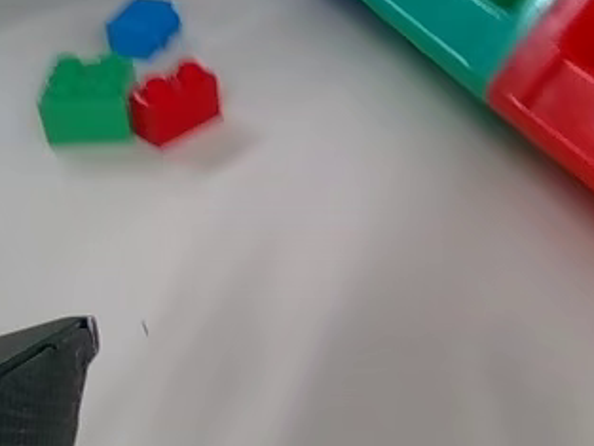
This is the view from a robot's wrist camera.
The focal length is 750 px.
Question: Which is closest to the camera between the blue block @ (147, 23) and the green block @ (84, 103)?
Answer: green block

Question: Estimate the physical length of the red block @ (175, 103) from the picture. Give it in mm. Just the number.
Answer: 35

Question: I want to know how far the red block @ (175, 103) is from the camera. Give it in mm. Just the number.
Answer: 274

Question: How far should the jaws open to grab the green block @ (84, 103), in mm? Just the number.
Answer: 31

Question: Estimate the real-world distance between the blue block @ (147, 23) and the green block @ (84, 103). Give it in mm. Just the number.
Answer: 70

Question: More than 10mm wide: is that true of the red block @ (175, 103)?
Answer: yes

